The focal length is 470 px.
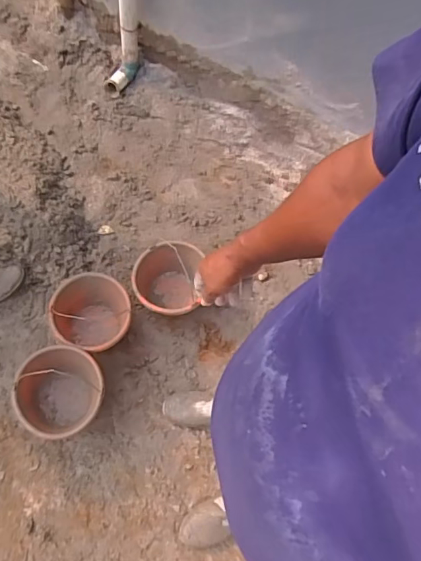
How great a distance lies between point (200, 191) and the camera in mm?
1816

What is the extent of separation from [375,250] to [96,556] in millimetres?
1319

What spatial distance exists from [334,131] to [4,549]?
164.2 centimetres

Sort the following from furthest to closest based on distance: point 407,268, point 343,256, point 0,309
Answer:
1. point 0,309
2. point 343,256
3. point 407,268

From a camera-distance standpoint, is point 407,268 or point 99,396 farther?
point 99,396

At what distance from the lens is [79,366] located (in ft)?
4.397

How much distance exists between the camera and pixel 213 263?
705 mm

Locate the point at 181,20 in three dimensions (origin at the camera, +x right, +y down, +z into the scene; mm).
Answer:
(-113, -931, 1666)

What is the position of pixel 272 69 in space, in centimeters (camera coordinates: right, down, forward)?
(20.0, -71.7, 161.5)

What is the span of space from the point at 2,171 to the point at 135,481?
1.172 meters

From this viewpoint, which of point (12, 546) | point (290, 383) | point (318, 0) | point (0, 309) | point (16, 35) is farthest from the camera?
point (16, 35)

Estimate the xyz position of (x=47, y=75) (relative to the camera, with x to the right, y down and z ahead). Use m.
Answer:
(-0.715, -0.894, 1.981)

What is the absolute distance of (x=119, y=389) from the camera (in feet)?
4.742

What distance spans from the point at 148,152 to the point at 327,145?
0.681m

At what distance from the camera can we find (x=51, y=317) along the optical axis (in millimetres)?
1378

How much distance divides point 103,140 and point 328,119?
0.877m

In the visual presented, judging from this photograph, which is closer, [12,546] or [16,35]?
[12,546]

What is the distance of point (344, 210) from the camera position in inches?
18.17

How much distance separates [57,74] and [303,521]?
210.2cm

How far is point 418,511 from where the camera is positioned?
0.231m

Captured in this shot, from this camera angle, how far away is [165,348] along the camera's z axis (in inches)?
60.60

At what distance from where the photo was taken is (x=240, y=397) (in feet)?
1.265

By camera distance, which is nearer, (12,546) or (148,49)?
(12,546)
